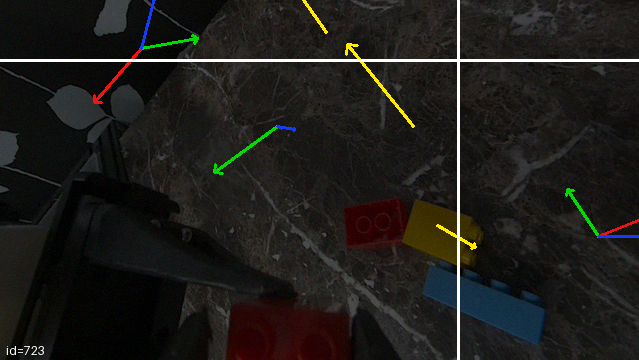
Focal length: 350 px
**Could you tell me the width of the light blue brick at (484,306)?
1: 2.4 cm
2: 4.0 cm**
1

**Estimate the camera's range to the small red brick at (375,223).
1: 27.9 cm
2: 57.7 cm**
1

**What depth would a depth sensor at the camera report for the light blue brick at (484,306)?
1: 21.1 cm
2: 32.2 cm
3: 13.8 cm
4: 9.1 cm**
1

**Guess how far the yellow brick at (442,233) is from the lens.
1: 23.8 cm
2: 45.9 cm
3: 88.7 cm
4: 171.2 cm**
1

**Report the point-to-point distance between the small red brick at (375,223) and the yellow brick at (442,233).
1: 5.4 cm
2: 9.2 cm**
1

